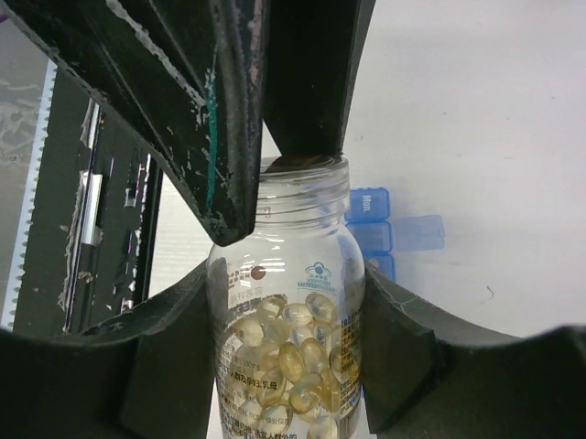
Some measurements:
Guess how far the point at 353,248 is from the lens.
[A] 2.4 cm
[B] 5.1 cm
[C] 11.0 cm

C

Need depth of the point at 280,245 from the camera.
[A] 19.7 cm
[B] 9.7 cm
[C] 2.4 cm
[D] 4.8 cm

B

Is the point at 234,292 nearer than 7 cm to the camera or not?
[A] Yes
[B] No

B

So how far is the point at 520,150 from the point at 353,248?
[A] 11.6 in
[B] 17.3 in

A

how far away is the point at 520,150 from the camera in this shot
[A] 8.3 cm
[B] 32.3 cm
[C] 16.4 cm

B

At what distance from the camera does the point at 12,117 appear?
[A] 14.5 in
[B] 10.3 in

A

